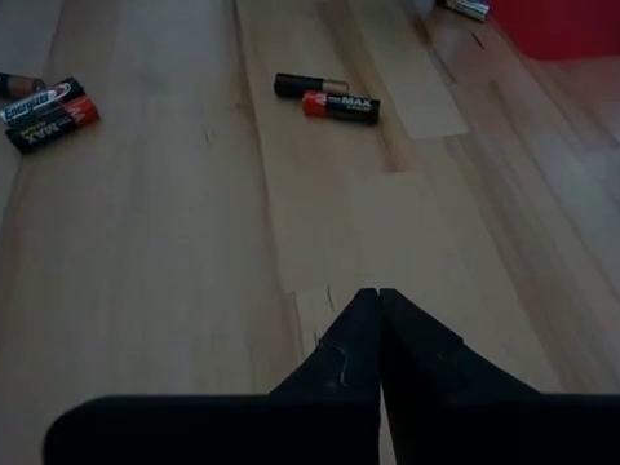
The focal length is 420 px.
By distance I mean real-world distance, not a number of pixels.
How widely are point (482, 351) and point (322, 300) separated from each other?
76 mm

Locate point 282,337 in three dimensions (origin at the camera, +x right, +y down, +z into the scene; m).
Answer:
(-0.012, 0.047, 0.188)

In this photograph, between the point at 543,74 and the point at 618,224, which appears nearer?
the point at 618,224

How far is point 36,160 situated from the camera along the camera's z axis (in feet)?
0.821

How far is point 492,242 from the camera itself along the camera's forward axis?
21.6cm

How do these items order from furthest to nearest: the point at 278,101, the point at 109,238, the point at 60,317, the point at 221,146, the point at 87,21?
the point at 87,21 → the point at 278,101 → the point at 221,146 → the point at 109,238 → the point at 60,317

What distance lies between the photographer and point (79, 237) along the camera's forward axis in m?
0.220

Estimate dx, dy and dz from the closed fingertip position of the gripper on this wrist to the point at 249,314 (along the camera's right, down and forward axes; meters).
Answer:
(-0.045, 0.019, 0.087)

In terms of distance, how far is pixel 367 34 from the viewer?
1.074ft

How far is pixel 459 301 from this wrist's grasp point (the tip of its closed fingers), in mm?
105

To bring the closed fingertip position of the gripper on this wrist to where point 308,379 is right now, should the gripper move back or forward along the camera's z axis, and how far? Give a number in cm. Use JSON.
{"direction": "back", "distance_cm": 4.7}

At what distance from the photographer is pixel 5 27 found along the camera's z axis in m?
0.329

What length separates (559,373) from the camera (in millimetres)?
176

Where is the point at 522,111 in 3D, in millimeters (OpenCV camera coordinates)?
(145, -82, 275)

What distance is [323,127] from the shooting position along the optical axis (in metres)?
0.266

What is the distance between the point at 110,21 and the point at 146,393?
29.5cm

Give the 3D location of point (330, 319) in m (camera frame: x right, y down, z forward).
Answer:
(0.010, 0.040, 0.193)

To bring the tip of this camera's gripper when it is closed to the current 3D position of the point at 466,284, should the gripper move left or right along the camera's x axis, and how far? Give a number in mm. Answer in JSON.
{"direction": "right", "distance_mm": 60}

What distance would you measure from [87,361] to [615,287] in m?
0.251

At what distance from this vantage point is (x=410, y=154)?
0.828ft

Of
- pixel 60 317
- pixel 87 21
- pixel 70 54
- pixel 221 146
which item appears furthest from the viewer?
pixel 87 21

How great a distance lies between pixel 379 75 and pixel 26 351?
10.30 inches

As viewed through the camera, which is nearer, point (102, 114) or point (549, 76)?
point (102, 114)

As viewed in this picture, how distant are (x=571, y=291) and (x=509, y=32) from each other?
23.1cm

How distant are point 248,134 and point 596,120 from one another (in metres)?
0.233

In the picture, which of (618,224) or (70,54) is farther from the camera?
(70,54)

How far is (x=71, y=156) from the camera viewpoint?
9.93 inches
